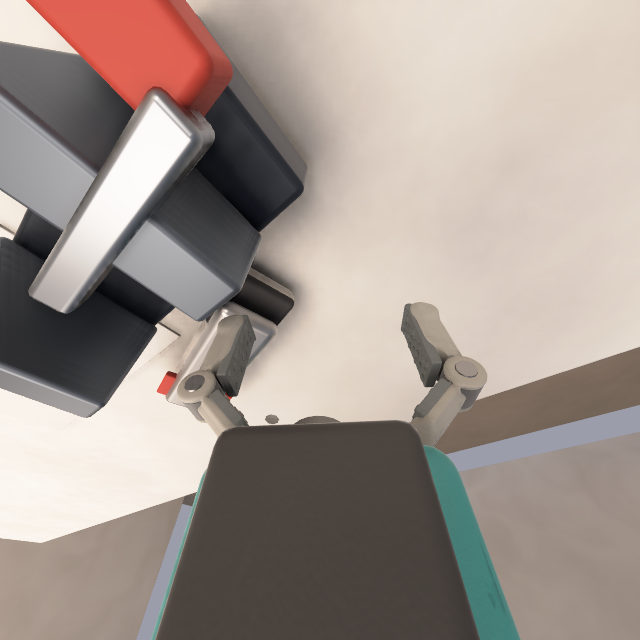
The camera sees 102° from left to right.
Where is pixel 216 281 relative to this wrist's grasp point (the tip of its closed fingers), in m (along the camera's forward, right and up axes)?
(-0.029, -0.040, 0.014)

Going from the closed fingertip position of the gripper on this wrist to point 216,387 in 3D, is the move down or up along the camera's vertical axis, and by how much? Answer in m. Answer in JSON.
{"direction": "down", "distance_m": 0.024}

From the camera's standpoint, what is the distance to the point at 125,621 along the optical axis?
81.82 inches

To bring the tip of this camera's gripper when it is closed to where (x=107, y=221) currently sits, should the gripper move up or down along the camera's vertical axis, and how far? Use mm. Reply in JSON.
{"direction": "up", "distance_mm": 28}

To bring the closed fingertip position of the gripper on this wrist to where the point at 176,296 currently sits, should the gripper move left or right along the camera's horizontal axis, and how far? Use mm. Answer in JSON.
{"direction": "left", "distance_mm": 57}

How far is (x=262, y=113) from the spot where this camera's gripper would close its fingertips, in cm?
10.2

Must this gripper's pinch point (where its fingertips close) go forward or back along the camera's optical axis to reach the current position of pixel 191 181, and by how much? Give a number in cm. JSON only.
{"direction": "back", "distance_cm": 1.8}

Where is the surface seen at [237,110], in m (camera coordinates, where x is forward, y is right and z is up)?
(0.099, -0.032, 0.081)

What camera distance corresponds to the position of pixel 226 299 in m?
0.10

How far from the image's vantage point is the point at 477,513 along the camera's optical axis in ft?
7.32

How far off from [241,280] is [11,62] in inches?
2.99

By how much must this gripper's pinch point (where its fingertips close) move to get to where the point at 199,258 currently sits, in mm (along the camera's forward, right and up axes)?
(-34, -44, 21)

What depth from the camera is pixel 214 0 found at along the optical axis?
11.3cm

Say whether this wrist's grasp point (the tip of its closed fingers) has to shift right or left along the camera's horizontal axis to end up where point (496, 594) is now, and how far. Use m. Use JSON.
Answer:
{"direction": "right", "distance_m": 0.024}

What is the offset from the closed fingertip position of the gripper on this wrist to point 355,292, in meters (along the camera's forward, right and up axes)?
(0.096, 0.027, 0.023)

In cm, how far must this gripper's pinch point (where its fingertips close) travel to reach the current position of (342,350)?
14.9

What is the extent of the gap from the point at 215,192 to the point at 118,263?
2.00 inches

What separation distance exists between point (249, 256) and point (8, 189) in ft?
0.23

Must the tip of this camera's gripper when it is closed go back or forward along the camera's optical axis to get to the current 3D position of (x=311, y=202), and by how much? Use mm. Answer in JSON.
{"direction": "forward", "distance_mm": 48}

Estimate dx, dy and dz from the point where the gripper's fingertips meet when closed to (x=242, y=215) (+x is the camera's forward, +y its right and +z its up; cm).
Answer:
(0.5, -4.1, 5.1)
